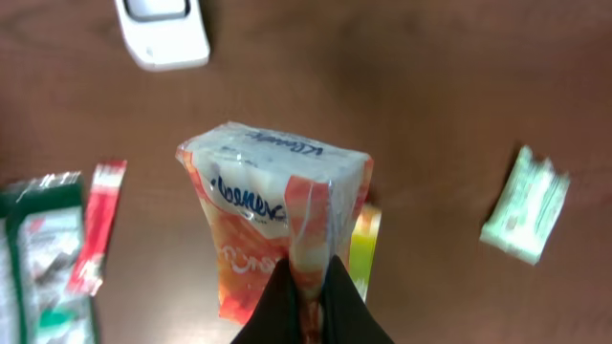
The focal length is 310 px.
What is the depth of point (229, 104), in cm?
41.7
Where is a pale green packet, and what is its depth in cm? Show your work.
Location: (517, 228)
Edges: (506, 252), (550, 162)
Span in pixels = sqrt((550 - 506)^2 + (252 - 162)^2) = 100 px
True span: about 15.1 cm
Depth = focal length * true span / span in pixels = 310 * 15.1 / 100 = 46.8 cm
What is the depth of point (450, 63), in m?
0.46
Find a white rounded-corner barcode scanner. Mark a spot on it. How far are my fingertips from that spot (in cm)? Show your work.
Where the fingertips would meet: pixel (302, 284), depth: about 9.5 cm
White rounded-corner barcode scanner: pixel (163, 25), depth: about 35.0 cm
Forward = object depth - fingertip depth = 35.0 - 9.5 = 25.5 cm
Right of the fingertips: about -15.9 cm
Down from the fingertips: about -20.0 cm
Total distance = sqrt(forward^2 + right^2 + down^2) = sqrt(25.5^2 + (-15.9)^2 + (-20.0)^2) = 36.1 cm
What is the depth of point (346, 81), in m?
0.44
